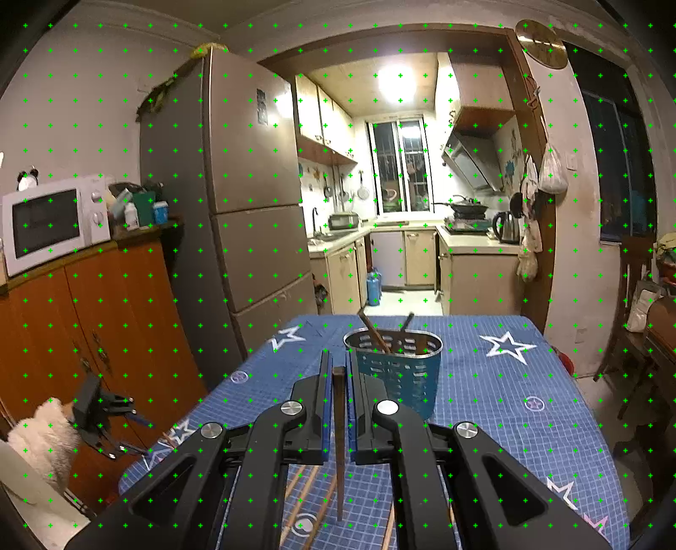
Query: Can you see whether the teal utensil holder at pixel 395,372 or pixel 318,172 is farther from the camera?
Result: pixel 318,172
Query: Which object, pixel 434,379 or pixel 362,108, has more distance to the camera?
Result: pixel 362,108
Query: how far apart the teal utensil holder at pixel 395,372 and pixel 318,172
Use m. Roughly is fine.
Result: about 3.0m
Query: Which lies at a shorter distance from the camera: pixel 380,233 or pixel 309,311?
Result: pixel 309,311
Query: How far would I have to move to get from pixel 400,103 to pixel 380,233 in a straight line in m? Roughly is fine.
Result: about 1.7m
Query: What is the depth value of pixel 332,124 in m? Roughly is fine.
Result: about 2.3m
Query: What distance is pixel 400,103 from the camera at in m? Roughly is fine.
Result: about 2.5m
